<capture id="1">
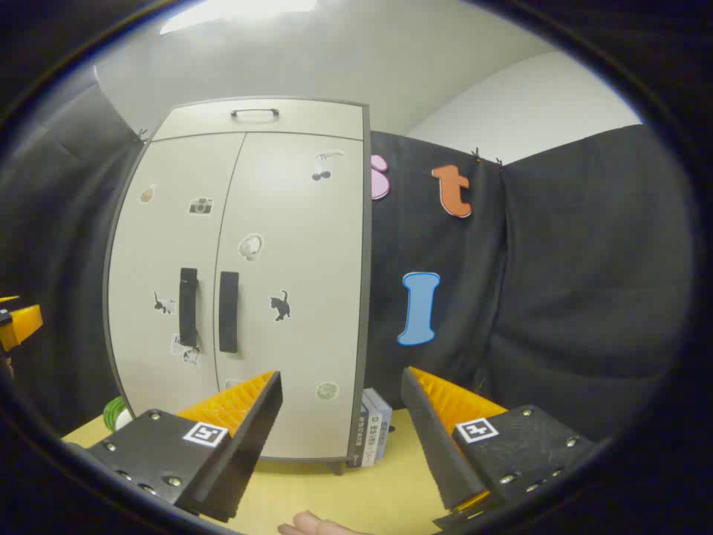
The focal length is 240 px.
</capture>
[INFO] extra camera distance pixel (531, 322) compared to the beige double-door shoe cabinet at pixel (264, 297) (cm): 31.1
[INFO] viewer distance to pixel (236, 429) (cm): 7.1
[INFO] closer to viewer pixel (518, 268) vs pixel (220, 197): pixel (220, 197)
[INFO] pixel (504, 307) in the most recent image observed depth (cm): 80.5
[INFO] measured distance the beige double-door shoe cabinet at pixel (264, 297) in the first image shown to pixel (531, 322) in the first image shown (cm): 86.9
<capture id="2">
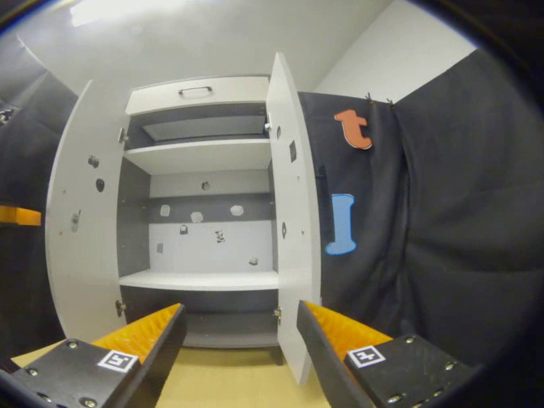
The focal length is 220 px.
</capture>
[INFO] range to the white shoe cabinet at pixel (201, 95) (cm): 56.1
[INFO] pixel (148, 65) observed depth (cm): 123.1
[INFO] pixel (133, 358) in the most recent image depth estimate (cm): 5.5
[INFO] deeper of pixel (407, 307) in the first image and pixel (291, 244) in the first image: pixel (407, 307) in the first image
